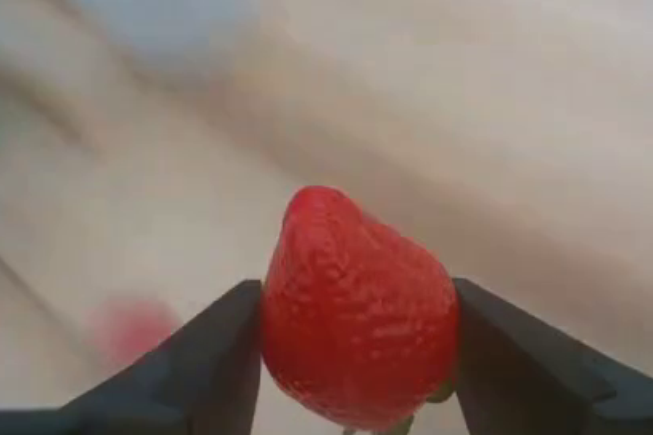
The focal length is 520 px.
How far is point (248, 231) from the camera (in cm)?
24.9
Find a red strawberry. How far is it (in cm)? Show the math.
Position in the image: (360, 306)
Endpoints: (272, 265), (443, 381)
Size in pixels = sqrt((443 - 272)^2 + (381 - 265)^2) = 207 px
Actual size ≈ 3.7 cm
Depth = focal length * actual size / size in pixels = 520 * 3.7 / 207 = 9.3 cm
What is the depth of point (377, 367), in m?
0.09
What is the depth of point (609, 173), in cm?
20.8
